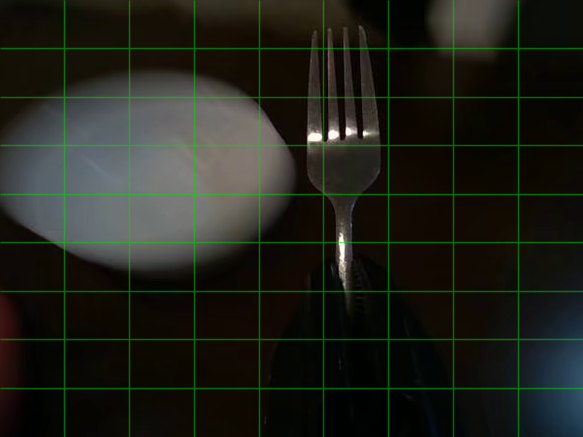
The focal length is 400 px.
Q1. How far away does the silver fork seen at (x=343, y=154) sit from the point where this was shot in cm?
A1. 11.5 cm

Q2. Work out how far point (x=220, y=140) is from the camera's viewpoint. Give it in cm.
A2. 26.7 cm

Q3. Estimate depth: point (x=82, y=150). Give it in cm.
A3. 24.0 cm

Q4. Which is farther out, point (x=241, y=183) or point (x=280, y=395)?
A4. Point (x=241, y=183)

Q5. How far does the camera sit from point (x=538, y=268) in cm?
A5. 23.3 cm

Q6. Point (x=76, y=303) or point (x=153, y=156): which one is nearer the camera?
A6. Point (x=76, y=303)

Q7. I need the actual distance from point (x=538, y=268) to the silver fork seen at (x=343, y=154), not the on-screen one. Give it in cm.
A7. 18.5 cm

